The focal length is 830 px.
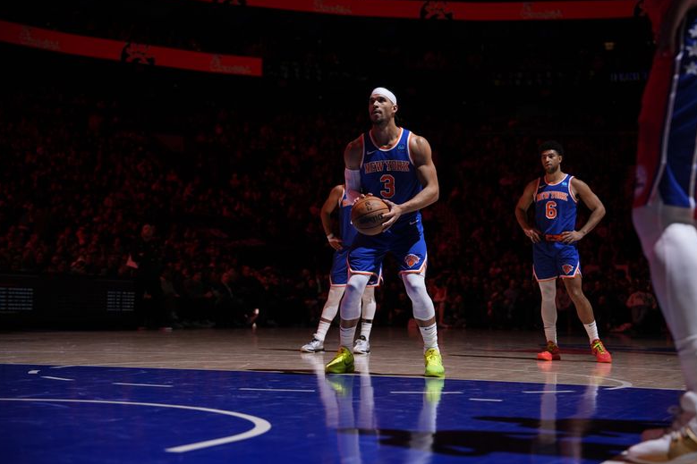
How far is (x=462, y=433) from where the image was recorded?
12.4 feet

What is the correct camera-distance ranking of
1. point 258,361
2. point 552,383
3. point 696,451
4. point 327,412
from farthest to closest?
point 258,361
point 552,383
point 327,412
point 696,451

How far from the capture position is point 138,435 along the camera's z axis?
361 centimetres

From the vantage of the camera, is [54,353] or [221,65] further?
[221,65]

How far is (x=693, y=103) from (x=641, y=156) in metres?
0.28

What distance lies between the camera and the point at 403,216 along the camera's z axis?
680 cm

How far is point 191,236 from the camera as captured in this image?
69.8ft

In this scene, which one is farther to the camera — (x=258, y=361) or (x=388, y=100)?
(x=258, y=361)

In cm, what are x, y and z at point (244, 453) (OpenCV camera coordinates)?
(-40, 86, 320)

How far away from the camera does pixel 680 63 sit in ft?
10.5

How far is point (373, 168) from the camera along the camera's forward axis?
6964 mm

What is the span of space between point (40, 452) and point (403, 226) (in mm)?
4110

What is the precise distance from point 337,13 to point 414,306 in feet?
80.8

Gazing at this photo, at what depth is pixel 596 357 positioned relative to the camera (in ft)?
30.1

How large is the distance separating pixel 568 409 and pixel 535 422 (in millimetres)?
595

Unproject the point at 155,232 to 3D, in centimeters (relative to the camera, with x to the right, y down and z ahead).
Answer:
(-490, 2, 2103)

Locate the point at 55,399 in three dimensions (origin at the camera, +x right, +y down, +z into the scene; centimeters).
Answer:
(-174, 99, 492)

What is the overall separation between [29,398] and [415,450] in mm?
2708

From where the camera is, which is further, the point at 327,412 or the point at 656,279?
the point at 327,412

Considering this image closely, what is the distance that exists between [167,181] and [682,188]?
71.0 ft

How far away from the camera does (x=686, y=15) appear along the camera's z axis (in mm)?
3245

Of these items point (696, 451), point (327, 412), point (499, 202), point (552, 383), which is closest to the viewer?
point (696, 451)

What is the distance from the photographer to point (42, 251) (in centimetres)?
1538
